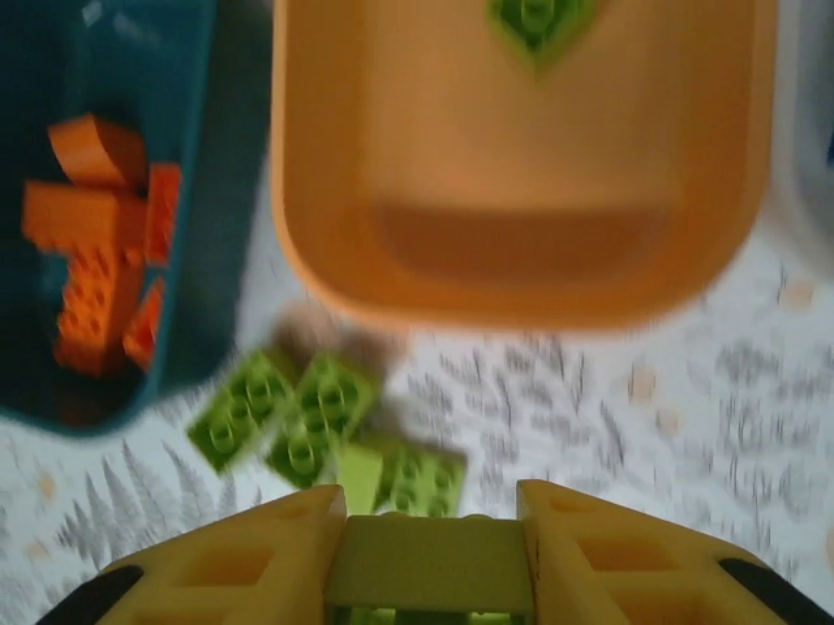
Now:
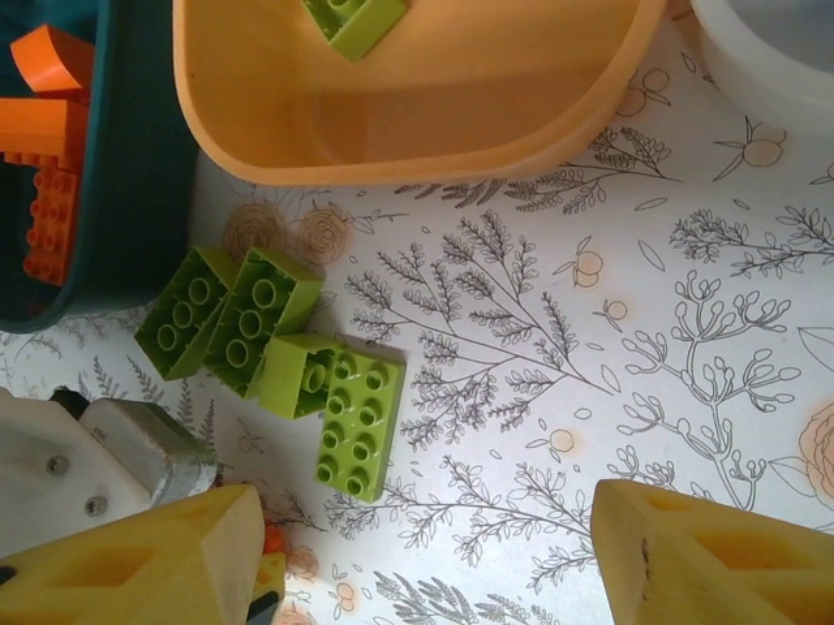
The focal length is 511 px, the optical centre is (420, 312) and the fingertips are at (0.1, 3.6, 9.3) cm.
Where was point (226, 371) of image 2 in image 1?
[288, 471]
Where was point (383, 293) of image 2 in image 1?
[444, 395]
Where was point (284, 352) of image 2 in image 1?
[359, 462]
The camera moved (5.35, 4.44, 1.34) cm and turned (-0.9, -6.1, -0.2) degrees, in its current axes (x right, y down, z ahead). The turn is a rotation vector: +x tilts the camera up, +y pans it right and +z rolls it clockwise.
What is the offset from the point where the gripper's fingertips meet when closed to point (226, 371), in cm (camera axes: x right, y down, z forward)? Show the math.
In image 1: (288, 471)
Lens distortion: small
With the camera's turn undone = (288, 471) rotated by (0.9, 6.1, 0.2) degrees = (345, 459)
Shift in x = 345 − 226 = 119 px
Pixels from centre = 345 − 420 = -75 px
Depth = (focal length × move right − pixels from centre × move ahead) ÷ shift = (511 × 5.35 − (-75) × 1.34) ÷ 119 = (2733.85 − (-100.5)) ÷ 119 = 2834.35 ÷ 119 = 23.8 cm
Right of the camera = (x − centre x) × depth ÷ focal length = (226 − 420) × 23.8 ÷ 511 = -9.0 cm
Down from the camera = (y − centre y) × depth ÷ focal length = (371 − 312) × 23.8 ÷ 511 = 2.7 cm
Offset = (right, down, depth) − fingertips = (-9.0, 2.7, 23.8) − (0.1, 3.6, 9.3) = (-9.1, -0.9, 14.5) cm
If I closed now, would that point be between the fingertips? no
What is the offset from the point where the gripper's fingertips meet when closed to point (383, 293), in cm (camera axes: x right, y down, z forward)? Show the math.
In image 1: (444, 395)
Lens distortion: small
With the camera's turn undone = (444, 395) rotated by (0.9, 6.1, 0.2) degrees = (499, 388)
Shift in x = 499 − 383 = 116 px
Pixels from centre = 499 − 420 = 79 px
Depth = (focal length × move right − pixels from centre × move ahead) ÷ shift = (511 × 5.35 − 79 × 1.34) ÷ 116 = (2733.85 − 105.86) ÷ 116 = 2627.99 ÷ 116 = 22.7 cm
Right of the camera = (x − centre x) × depth ÷ focal length = (383 − 420) × 22.7 ÷ 511 = -1.6 cm
Down from the camera = (y − centre y) × depth ÷ focal length = (293 − 312) × 22.7 ÷ 511 = -0.8 cm
Offset = (right, down, depth) − fingertips = (-1.6, -0.8, 22.7) − (0.1, 3.6, 9.3) = (-1.7, -4.4, 13.4) cm
If I closed now, would that point be between the fingertips? no
